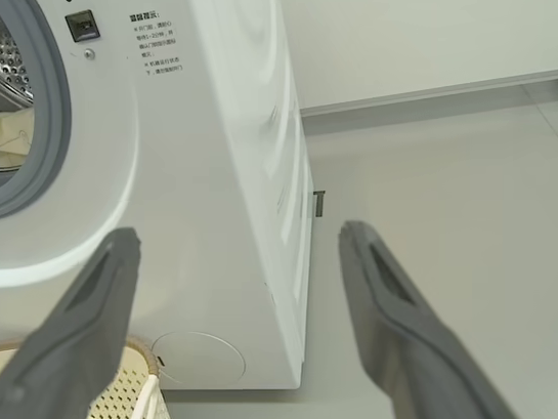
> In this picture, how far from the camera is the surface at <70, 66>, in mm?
I'd estimate 393mm.
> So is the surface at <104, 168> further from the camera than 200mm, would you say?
yes
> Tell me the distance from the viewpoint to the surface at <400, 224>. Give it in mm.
The depth is 836mm.
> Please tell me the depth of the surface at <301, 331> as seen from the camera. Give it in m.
The camera is 0.629m from the surface at <301, 331>.
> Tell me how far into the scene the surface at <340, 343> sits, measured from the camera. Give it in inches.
Approximately 26.4in.
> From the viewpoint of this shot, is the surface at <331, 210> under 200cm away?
yes
